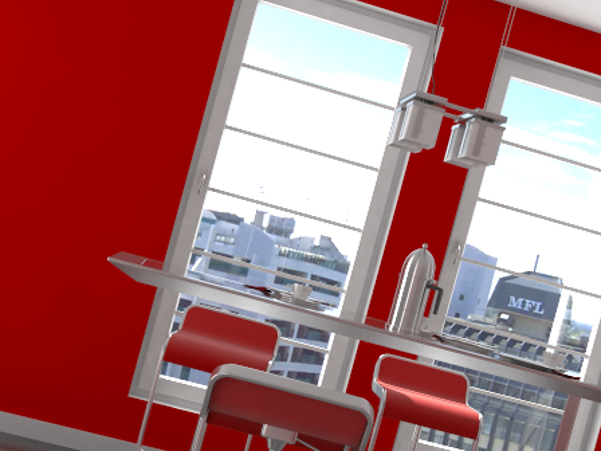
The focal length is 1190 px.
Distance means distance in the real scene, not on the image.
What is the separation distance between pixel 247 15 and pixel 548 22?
1.47 m

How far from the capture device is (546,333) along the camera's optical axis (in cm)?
597

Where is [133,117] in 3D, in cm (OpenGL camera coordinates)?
(-78, 50, -564)

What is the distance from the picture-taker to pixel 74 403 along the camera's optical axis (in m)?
5.60

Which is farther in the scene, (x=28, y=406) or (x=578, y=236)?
(x=578, y=236)

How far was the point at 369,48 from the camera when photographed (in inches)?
231

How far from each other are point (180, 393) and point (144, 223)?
0.85 metres

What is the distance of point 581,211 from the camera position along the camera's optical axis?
5988 millimetres

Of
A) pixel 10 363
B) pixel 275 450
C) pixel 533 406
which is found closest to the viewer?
pixel 275 450

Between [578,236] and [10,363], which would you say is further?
[578,236]

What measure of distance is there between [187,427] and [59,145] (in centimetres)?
145

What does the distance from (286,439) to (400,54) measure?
3291 millimetres

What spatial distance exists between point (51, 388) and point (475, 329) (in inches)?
82.0

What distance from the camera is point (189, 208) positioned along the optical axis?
5.77 meters

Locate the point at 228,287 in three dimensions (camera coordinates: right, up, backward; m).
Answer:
(-0.21, -0.18, -3.43)

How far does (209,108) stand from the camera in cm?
580

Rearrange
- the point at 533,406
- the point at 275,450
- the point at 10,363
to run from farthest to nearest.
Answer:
the point at 533,406
the point at 10,363
the point at 275,450

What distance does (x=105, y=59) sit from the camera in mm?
5622

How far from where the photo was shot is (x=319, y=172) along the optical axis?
585 cm

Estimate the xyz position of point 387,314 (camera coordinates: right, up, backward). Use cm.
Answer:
(42, -43, -576)

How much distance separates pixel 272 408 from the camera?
9.21 ft

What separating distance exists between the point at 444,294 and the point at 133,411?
1.62 metres
